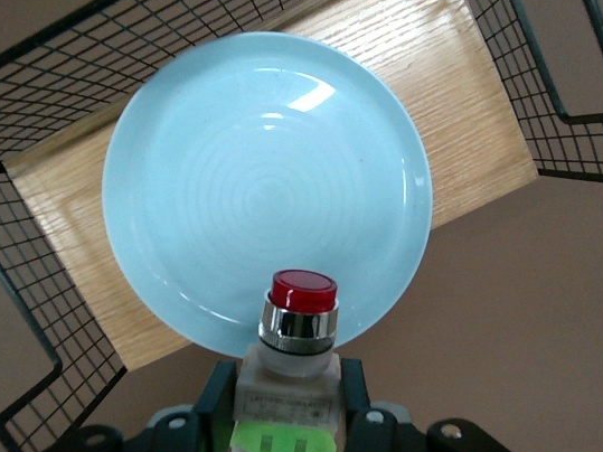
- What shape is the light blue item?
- The light blue item is round.
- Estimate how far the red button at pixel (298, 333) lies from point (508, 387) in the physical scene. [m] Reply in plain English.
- Somewhere around 0.41 meters.
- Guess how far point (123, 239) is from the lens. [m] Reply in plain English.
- Somewhere near 0.26 meters.
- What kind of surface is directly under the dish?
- a light wooden board
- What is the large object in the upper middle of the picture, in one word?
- Plate
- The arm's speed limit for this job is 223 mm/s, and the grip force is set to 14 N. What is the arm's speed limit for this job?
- The arm's speed limit is 223 mm/s.
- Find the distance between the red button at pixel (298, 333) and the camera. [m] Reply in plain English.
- The camera is 0.14 meters from the red button at pixel (298, 333).
